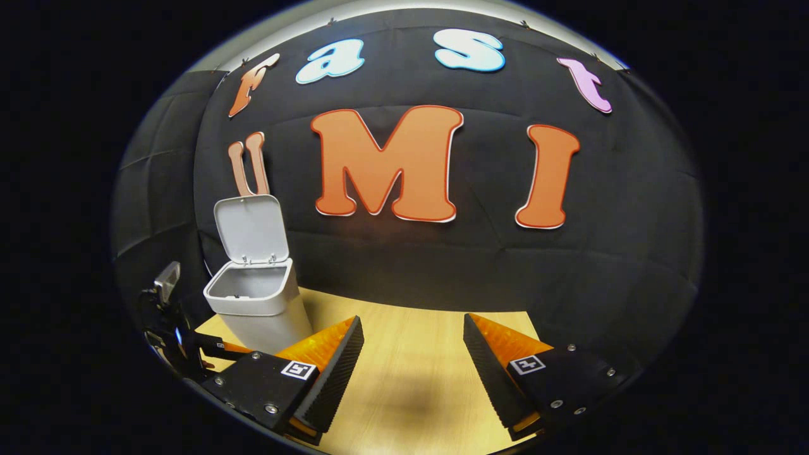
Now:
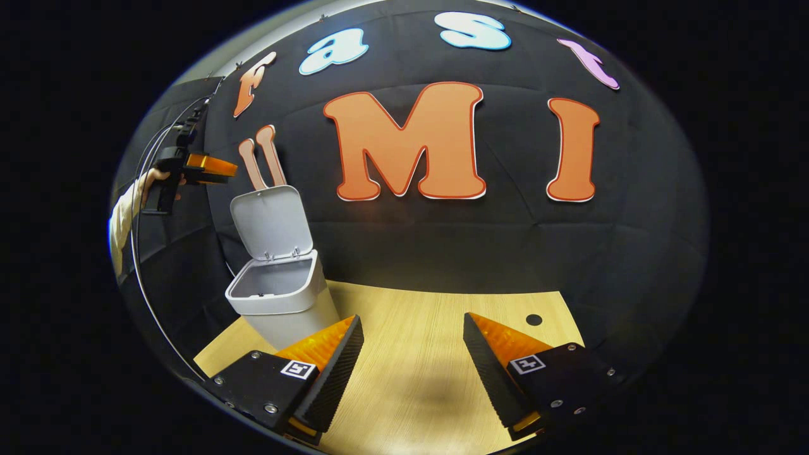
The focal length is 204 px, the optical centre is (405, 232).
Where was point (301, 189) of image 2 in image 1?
[282, 198]
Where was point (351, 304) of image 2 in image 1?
[321, 313]
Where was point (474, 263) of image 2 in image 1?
[441, 281]
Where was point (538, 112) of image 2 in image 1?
[518, 138]
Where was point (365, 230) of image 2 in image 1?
[339, 243]
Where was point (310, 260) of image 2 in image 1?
[284, 268]
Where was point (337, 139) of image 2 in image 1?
[320, 154]
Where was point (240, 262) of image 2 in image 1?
[218, 262]
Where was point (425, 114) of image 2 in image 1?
[405, 137]
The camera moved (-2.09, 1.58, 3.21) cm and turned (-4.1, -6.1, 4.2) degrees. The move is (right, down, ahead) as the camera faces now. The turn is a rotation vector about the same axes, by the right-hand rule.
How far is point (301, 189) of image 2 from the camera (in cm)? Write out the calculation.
In image 1: (282, 198)
Lens distortion: too large to triangulate
Depth ~ 64.0 cm
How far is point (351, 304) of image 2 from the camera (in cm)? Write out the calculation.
In image 1: (321, 313)
Lens distortion: too large to triangulate
Depth ~ 83.8 cm
